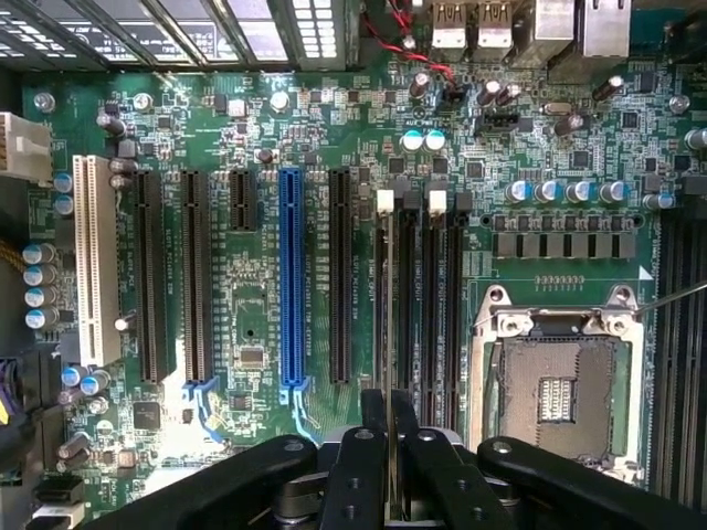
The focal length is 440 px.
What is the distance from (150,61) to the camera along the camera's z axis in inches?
6.90

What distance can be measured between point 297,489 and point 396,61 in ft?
0.544

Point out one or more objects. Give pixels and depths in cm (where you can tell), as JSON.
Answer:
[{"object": "open processor socket", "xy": [559, 385], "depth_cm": 19.1}, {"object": "motherboard", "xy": [254, 222], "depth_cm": 18.3}, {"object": "ram", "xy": [388, 330]}]

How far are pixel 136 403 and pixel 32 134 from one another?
12.1cm

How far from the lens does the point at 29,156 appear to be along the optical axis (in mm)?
172

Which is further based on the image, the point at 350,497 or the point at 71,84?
the point at 71,84

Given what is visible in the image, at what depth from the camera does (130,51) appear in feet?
0.547

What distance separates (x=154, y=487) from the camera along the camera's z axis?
19.2 cm

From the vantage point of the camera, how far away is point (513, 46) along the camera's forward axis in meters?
0.174

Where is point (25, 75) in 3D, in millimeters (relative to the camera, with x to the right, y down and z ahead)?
(-139, -83, 183)

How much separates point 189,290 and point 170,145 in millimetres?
63

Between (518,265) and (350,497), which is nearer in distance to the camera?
(350,497)

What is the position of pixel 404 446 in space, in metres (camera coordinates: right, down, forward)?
(0.013, 0.044, 0.107)

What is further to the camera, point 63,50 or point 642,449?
point 642,449

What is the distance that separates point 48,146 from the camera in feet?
0.597

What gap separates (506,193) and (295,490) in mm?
145

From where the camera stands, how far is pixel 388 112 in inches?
7.28

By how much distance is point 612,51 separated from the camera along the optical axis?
15.4cm
